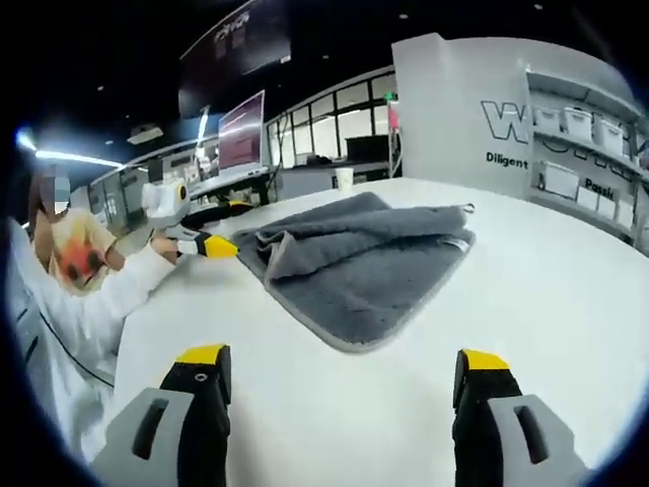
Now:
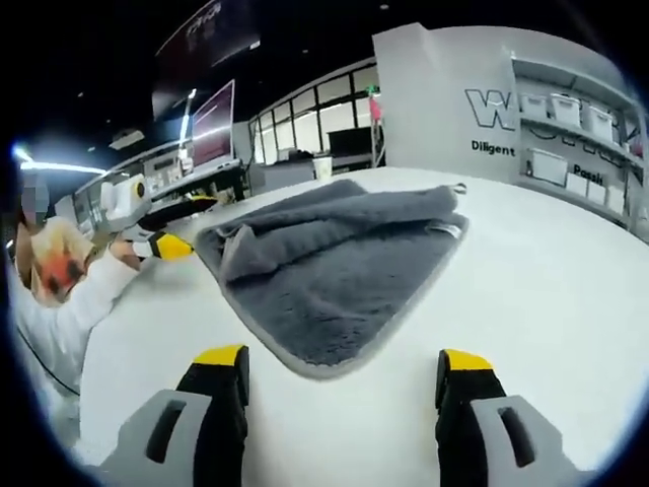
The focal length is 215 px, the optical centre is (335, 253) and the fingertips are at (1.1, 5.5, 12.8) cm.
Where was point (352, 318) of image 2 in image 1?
[378, 310]
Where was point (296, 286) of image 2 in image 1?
[333, 285]
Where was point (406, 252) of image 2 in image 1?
[420, 261]
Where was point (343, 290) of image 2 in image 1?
[370, 289]
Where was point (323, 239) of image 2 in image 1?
[354, 248]
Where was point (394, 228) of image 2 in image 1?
[411, 240]
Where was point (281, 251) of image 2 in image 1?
[319, 256]
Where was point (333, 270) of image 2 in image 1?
[362, 274]
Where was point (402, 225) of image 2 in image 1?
[417, 238]
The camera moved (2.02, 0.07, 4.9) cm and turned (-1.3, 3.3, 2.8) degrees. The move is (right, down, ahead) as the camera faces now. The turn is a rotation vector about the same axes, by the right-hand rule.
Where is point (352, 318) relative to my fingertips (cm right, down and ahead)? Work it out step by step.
Same point in image 1: (378, 310)
Lens distortion: too large to triangulate
Depth by eye: about 15.3 cm
Right of the camera: about 1.2 cm
Down from the camera: about 4.8 cm
From the fingertips = (right, down, depth) - fingertips = (1.2, 4.8, 15.3) - (1.1, 5.5, 12.8) = (0.1, -0.7, 2.5) cm
Would the fingertips close on that exact spot? no
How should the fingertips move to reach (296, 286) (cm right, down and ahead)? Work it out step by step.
Same point in image 1: (333, 285)
Lens distortion: small
With the camera's turn undone = (333, 285) rotated by (1.3, -3.3, -2.8) degrees = (322, 280)
Shift in x = 322 - 296 = 26 px
Pixels from centre = 322 - 335 = -13 px
Depth = (focal length * move right - pixels from centre * move ahead) / shift = (215 * 2.02 - (-13) * 4.9) / 26 = (434.3 - (-63.7)) / 26 = 498 / 26 = 19.2 cm
Right of the camera = (x - centre x) * depth / focal length = (296 - 335) * 19.2 / 215 = -3.5 cm
Down from the camera = (y - centre y) * depth / focal length = (286 - 253) * 19.2 / 215 = 2.9 cm
From the fingertips = (right, down, depth) - fingertips = (-3.5, 2.9, 19.2) - (1.1, 5.5, 12.8) = (-4.6, -2.6, 6.4) cm
Would the fingertips close on that exact spot? no
